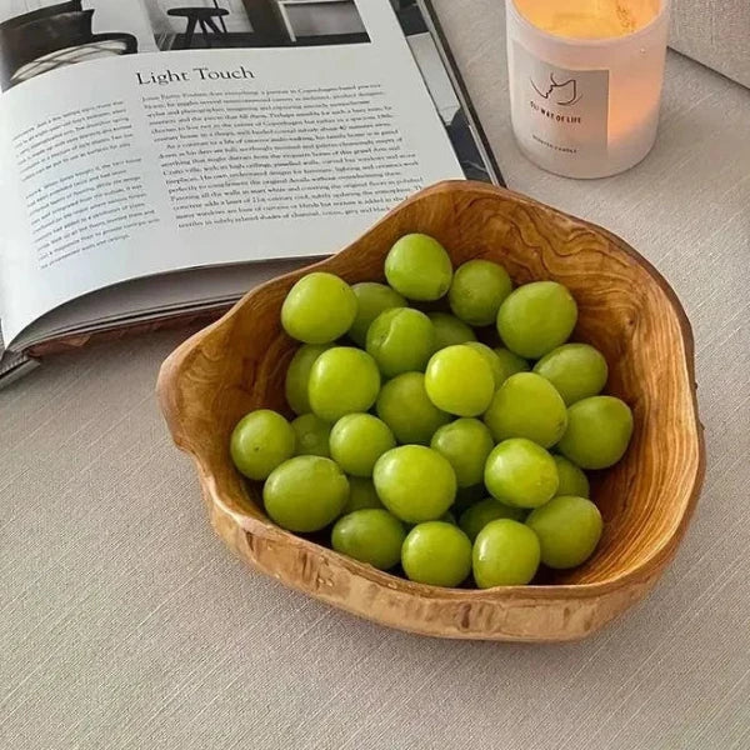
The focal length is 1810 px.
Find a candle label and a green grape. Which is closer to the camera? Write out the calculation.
Candle label: pixel (560, 108), depth ≈ 73.0 cm
Green grape: pixel (305, 493), depth ≈ 60.7 cm
Depths: 60.7 < 73.0
Answer: green grape
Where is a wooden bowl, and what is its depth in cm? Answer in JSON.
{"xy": [604, 324], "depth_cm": 66.2}
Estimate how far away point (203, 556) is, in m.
0.668
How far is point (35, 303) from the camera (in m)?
0.716
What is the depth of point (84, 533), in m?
0.677
